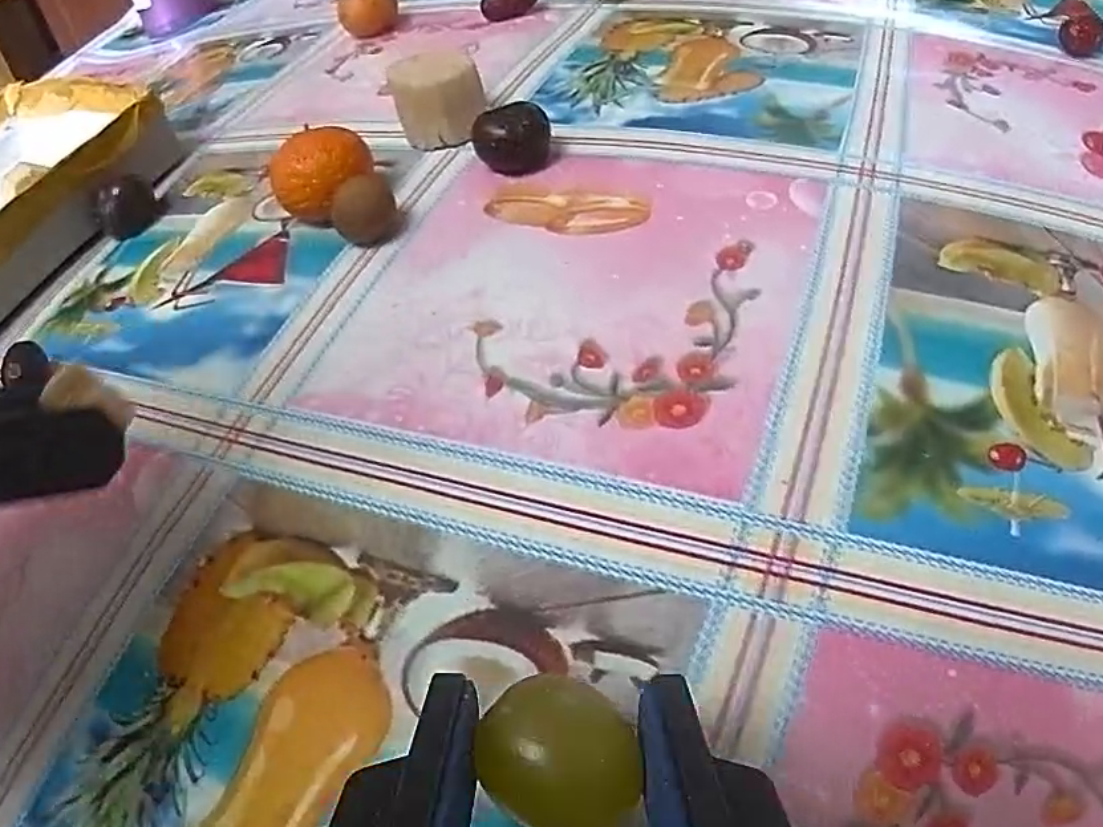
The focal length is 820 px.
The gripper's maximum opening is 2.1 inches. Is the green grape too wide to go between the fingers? no
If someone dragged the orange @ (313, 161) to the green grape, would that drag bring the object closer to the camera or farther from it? closer
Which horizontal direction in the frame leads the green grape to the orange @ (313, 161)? left
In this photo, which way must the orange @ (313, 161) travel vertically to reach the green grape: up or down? down
